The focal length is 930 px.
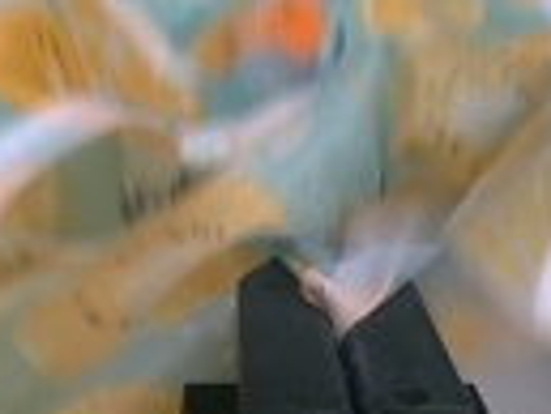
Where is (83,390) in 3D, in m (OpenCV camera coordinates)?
(-0.027, 0.026, 0.129)

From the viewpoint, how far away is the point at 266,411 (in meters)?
0.077

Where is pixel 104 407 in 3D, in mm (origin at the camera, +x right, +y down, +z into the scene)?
(-23, 27, 123)

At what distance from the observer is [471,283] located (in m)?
0.120

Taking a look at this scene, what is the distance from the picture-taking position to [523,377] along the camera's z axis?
245 mm

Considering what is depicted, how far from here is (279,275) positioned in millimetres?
118

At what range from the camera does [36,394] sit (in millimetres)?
134

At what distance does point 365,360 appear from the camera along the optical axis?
88 mm

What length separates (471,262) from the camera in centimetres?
12.1

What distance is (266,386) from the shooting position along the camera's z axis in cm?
8.2

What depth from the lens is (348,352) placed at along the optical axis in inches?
3.63
